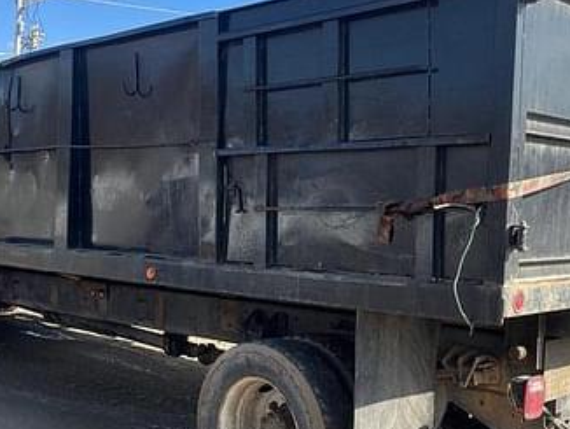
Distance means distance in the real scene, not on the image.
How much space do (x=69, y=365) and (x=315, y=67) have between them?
16.2 feet

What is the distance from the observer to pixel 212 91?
4.51 meters

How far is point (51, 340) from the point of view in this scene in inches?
357

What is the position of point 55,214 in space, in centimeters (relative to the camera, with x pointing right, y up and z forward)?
(-156, 0, 561)

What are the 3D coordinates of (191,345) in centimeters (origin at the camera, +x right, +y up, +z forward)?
(-67, -94, 589)

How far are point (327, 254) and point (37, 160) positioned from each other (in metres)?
2.68

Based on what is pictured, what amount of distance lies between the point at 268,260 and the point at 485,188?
1292 millimetres

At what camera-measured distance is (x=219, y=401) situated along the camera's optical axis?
451 centimetres

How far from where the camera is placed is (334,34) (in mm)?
3964

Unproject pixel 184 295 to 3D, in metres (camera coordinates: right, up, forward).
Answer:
(-0.65, -0.52, 5.36)

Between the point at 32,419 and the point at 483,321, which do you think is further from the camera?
the point at 32,419

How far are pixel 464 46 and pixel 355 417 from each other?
176cm

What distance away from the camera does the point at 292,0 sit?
4.14 meters

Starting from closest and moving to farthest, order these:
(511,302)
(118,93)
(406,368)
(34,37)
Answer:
1. (511,302)
2. (406,368)
3. (118,93)
4. (34,37)

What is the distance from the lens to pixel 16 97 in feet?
19.6

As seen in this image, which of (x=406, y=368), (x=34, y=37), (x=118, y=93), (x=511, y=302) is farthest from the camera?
(x=34, y=37)

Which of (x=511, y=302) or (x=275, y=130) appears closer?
(x=511, y=302)

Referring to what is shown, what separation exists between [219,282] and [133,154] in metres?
1.12

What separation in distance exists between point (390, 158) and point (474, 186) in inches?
17.9

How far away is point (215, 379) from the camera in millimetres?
4523

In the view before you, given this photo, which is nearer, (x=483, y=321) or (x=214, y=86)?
(x=483, y=321)

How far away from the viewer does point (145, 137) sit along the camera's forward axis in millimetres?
4999

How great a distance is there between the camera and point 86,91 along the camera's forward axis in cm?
544
